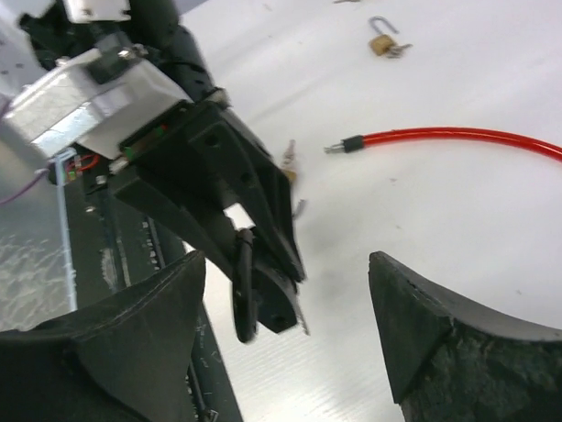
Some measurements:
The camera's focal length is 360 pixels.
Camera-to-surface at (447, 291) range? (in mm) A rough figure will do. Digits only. 99
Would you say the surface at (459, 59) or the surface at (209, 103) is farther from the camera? surface at (459, 59)
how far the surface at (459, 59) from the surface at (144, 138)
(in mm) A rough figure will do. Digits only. 453
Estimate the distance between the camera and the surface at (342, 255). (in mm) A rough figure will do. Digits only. 398
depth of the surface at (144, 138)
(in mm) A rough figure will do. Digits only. 198
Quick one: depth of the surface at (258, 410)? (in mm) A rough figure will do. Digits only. 350
